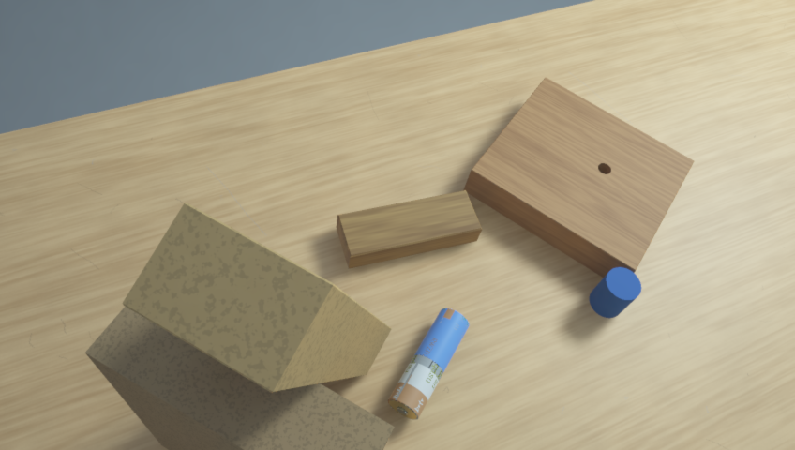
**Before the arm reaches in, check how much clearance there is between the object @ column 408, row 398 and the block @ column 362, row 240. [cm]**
4.8 cm

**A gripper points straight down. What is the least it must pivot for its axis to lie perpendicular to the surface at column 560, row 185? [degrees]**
0°

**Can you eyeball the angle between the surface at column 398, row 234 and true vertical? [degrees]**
90°

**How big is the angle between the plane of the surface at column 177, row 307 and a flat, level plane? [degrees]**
22°

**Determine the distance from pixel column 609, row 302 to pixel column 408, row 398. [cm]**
15.4 cm

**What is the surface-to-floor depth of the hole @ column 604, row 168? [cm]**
0.9 cm

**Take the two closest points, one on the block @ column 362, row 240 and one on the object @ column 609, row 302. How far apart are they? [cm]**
8.7 cm

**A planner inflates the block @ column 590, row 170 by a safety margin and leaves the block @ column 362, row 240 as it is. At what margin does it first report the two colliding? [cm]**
1.1 cm

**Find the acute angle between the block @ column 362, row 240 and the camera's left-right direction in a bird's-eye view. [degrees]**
17°

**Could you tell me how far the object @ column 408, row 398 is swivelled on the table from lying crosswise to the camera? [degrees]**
60°

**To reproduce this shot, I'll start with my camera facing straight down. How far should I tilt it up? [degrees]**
32°

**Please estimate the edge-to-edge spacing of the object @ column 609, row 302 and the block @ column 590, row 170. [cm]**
0.5 cm

